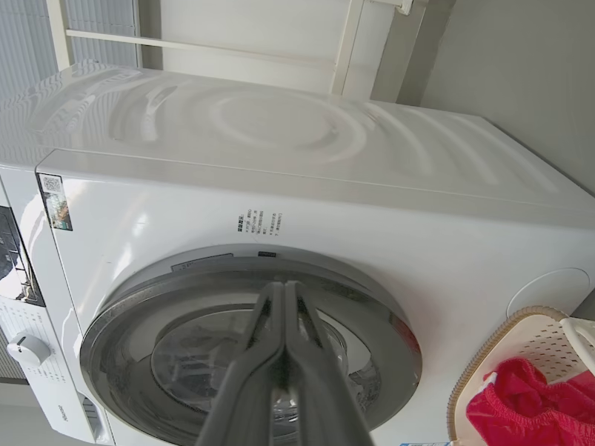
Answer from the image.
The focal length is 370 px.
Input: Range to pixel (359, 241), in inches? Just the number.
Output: 17.1
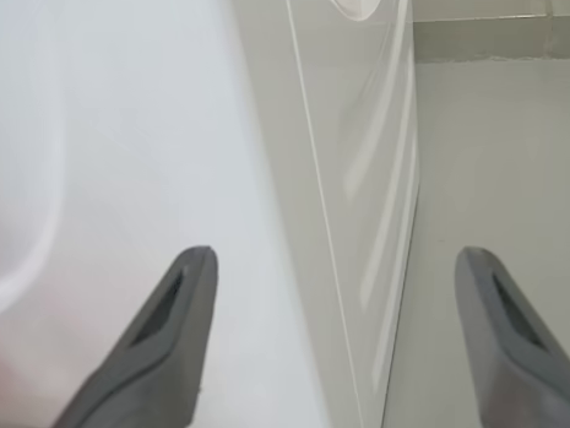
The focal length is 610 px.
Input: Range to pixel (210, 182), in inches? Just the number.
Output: 9.1
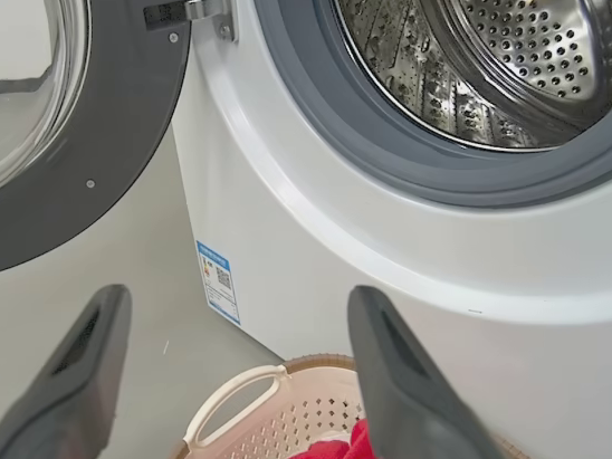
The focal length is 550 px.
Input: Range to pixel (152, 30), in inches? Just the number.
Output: 18.8
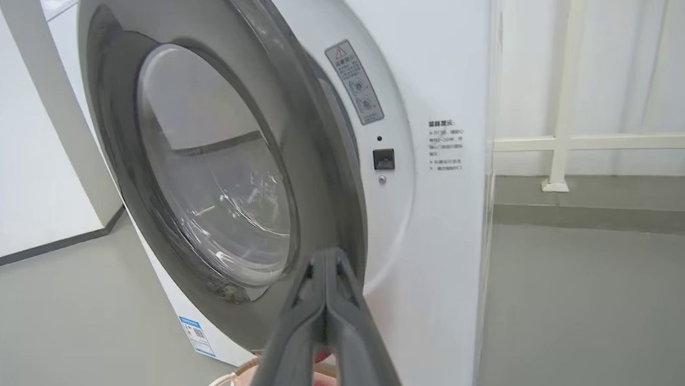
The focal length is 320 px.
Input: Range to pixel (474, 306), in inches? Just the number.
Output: 14.4
